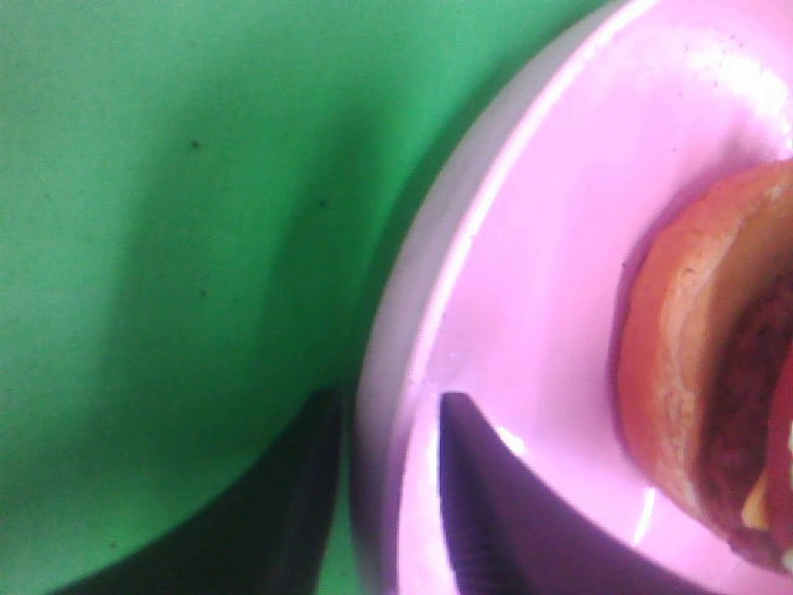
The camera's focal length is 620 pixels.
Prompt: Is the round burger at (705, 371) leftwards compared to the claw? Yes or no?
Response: no

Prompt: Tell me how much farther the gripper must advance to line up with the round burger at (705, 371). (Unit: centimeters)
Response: about 2.0 cm

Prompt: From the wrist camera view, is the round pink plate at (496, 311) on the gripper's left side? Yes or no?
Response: no

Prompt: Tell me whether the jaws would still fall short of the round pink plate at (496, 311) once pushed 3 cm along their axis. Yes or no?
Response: no

